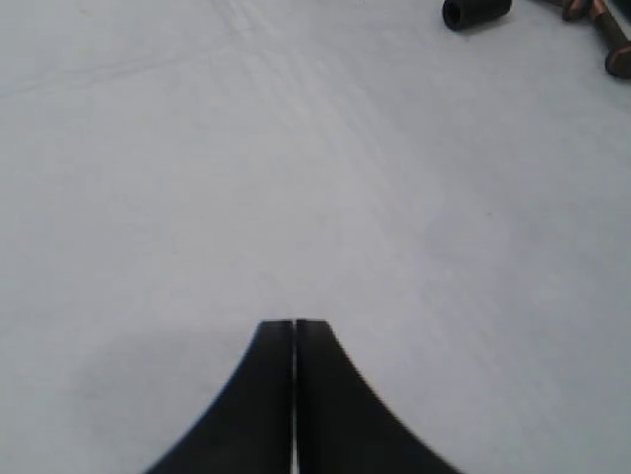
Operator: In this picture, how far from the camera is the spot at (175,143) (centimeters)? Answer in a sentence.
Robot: Seen from the camera, the spot at (175,143) lies at a depth of 26.7 cm.
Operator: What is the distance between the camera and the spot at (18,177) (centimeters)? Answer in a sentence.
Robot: The spot at (18,177) has a depth from the camera of 24.7 cm.
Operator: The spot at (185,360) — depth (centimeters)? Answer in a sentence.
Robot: From the lens, the spot at (185,360) is about 21.0 cm away.
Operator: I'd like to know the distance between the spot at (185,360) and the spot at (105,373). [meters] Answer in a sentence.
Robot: As the crow flies, the spot at (185,360) to the spot at (105,373) is 0.027 m.
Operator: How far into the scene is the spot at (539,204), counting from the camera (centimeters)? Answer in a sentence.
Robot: The estimated depth of the spot at (539,204) from the camera is 26.6 cm.
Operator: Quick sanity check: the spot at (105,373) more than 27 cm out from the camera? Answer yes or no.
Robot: no
